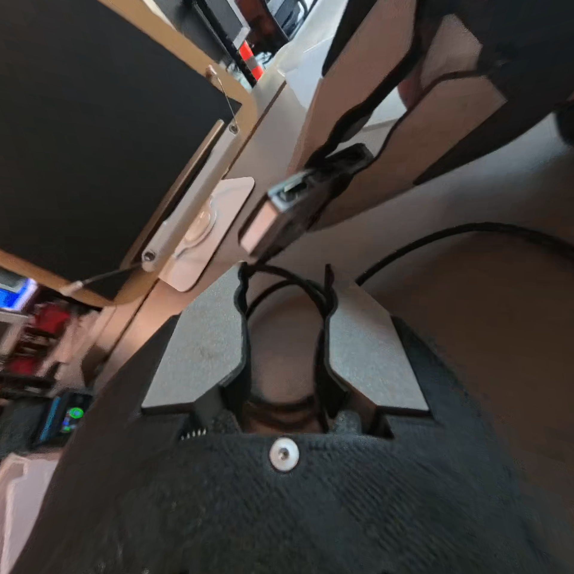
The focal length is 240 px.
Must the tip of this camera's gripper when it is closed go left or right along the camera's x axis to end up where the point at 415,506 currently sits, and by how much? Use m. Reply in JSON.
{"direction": "right", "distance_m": 0.023}

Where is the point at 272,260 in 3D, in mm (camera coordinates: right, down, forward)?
(-17, -32, 291)

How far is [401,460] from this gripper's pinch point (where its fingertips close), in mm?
117

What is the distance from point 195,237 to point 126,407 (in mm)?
391

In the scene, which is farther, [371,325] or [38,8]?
[38,8]

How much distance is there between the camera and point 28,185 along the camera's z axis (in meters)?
0.245

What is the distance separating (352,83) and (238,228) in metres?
0.279

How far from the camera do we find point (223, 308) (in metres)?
0.095

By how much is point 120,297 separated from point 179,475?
0.279 meters

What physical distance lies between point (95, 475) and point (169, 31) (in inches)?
17.57

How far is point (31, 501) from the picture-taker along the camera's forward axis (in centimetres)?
18.6

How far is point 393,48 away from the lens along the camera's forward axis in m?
0.103

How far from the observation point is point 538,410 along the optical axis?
0.400 ft

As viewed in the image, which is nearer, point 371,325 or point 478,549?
point 478,549

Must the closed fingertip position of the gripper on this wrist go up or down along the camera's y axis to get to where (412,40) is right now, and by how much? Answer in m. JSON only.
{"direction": "up", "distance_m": 0.086}

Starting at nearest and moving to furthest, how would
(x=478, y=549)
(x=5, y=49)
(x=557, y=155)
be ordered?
1. (x=478, y=549)
2. (x=557, y=155)
3. (x=5, y=49)

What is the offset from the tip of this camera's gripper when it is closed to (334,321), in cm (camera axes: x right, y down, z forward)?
(1.8, 2.8, -6.3)

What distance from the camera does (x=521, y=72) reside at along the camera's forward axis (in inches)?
3.51

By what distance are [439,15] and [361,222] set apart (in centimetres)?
14.8

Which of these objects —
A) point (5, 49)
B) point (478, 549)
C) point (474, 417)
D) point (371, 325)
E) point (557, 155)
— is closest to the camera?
point (478, 549)

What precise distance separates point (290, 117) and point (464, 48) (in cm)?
40.5

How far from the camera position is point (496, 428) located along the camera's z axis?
12.7cm

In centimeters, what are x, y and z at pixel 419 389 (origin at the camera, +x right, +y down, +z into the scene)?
(3.7, 2.8, 6.6)

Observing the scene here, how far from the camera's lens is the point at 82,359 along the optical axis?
1.619 feet

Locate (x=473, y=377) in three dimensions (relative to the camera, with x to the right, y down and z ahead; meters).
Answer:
(0.110, 0.053, 0.142)

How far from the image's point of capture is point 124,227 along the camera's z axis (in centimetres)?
26.7

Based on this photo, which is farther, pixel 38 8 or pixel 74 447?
pixel 38 8
